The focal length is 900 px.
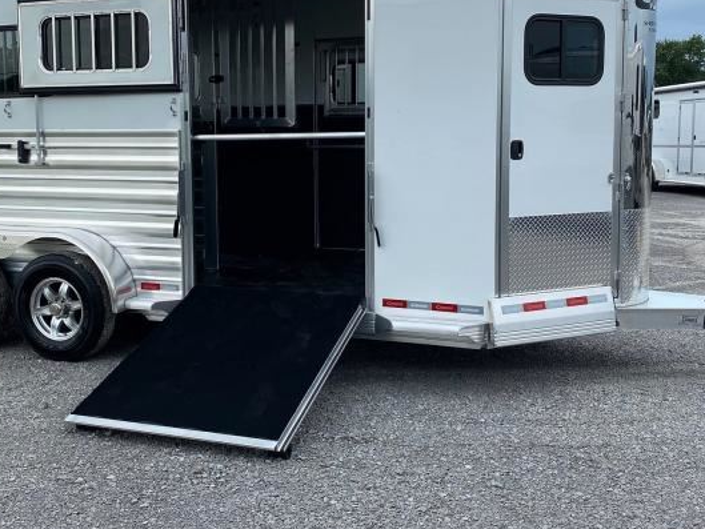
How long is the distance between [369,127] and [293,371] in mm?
1430

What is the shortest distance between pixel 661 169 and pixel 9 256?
16.1m

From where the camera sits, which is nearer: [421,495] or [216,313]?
[421,495]

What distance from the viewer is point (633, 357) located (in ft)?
19.7

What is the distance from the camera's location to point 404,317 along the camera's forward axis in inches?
199

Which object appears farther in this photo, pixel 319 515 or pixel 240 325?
pixel 240 325

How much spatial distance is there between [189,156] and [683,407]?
313cm

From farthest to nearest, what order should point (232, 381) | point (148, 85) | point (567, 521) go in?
point (148, 85), point (232, 381), point (567, 521)

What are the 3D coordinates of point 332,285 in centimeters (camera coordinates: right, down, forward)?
(-13, 14, 576)

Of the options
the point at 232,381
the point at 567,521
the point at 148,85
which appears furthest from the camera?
the point at 148,85

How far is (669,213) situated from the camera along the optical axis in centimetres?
1557

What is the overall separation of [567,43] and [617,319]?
5.11ft

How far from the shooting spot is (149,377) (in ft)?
15.2

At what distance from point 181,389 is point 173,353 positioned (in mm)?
347

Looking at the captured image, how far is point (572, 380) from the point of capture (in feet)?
17.8

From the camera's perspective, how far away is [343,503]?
12.2ft

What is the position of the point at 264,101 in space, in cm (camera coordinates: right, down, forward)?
(-69, -128, 702)

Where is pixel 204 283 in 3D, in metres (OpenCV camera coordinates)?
(-0.96, 0.12, 5.82)

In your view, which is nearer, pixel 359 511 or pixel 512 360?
pixel 359 511

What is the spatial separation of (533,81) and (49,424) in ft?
10.2

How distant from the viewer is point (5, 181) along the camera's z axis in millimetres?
5837

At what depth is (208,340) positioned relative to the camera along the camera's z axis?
193 inches

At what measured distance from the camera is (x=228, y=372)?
461cm
